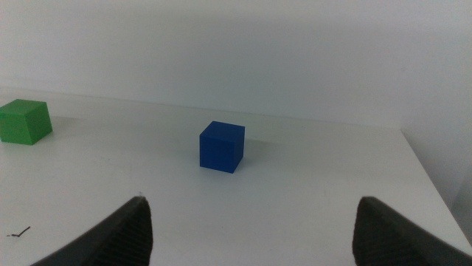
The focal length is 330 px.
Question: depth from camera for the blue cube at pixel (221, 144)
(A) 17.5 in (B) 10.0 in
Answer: (A)

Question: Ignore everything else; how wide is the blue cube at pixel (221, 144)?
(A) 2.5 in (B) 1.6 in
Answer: (A)

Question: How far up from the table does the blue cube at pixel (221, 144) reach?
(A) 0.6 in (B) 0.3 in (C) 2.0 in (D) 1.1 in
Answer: (C)

